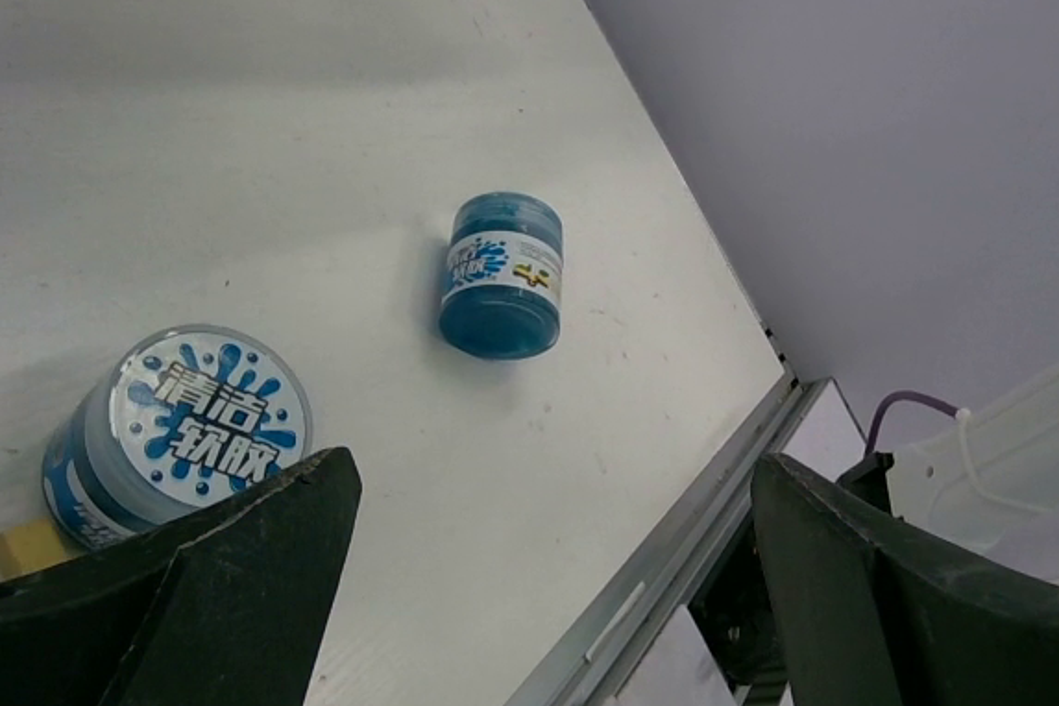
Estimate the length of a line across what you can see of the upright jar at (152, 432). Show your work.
Real span ≈ 8.7 cm
Edges: (43, 482), (290, 370)
Span in the image = √((290 - 43)² + (482 - 370)²) = 271 px
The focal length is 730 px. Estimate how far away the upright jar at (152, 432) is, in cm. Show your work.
Distance = focal length × real span / span in the image = 730 × 8.7 / 271 = 23.4 cm
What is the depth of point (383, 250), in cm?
39.2
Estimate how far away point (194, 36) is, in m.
0.350
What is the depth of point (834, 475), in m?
0.695
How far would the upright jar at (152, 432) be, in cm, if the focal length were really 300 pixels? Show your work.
Distance = focal length × real span / span in the image = 300 × 8.7 / 271 = 9.6 cm
